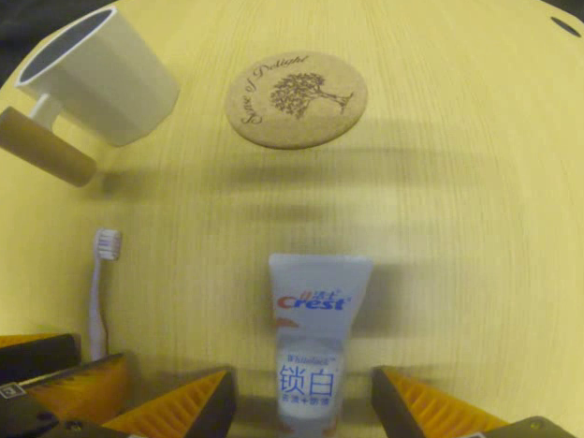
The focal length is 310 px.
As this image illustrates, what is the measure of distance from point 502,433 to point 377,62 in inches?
9.62

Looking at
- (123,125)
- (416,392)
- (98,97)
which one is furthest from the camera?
(123,125)

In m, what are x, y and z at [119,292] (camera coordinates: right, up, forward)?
(-0.109, -0.049, 0.161)

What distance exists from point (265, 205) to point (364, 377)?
11.8cm

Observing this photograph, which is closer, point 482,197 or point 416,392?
point 416,392

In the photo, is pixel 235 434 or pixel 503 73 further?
pixel 503 73

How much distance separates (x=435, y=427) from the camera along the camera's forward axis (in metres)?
0.07

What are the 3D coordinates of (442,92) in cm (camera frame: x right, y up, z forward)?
(10.1, 10.3, 17.2)

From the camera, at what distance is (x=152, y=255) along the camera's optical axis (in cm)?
16.4

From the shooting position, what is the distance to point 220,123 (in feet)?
0.60

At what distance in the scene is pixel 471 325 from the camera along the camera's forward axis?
0.13 m

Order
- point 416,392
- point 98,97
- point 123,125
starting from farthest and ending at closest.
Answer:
point 123,125
point 98,97
point 416,392

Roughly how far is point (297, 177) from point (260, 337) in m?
0.10

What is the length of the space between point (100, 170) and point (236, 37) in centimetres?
16.4

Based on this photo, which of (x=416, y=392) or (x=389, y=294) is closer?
(x=416, y=392)

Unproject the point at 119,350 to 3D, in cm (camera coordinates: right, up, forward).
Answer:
(-11.2, -9.1, 15.2)

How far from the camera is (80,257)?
0.565ft

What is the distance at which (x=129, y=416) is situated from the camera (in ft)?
0.26

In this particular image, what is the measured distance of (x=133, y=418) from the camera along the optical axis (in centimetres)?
7.8

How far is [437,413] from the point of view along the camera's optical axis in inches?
3.25

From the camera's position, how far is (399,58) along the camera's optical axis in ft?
0.61

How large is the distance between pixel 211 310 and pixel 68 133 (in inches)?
9.00

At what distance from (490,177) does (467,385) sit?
13.9cm
